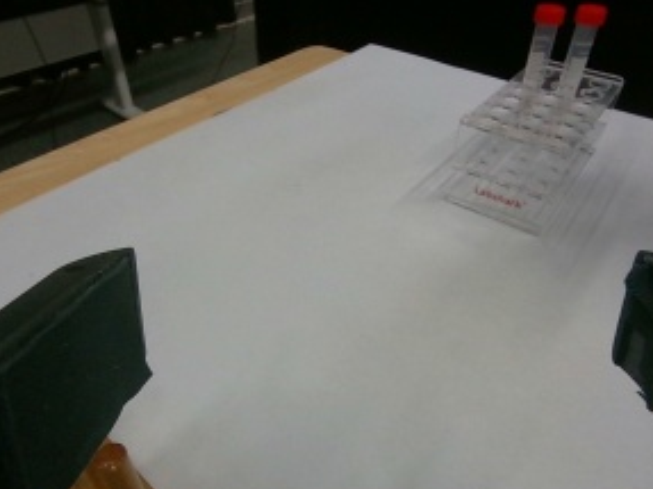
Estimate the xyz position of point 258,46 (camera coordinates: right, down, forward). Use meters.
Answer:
(-0.215, -0.624, 1.566)

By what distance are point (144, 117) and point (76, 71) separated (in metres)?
1.867

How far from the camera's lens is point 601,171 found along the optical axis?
1.444 ft

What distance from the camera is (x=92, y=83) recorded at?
205.2 cm

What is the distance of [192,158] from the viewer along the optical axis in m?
0.446

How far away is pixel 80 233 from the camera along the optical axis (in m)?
0.364

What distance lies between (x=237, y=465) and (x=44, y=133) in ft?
6.014

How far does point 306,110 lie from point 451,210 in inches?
8.36

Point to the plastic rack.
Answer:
[531,148]

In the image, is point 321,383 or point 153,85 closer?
point 321,383

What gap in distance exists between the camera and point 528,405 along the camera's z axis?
0.258 metres

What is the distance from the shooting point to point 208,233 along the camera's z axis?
0.366 m

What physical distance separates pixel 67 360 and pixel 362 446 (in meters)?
0.198

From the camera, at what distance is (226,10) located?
8.311 ft

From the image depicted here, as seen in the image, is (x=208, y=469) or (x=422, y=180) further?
(x=422, y=180)

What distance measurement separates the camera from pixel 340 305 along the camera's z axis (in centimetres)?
31.3

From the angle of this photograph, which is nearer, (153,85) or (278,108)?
(278,108)

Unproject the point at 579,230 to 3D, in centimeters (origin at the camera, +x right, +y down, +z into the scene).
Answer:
(19.2, -1.0, 37.3)
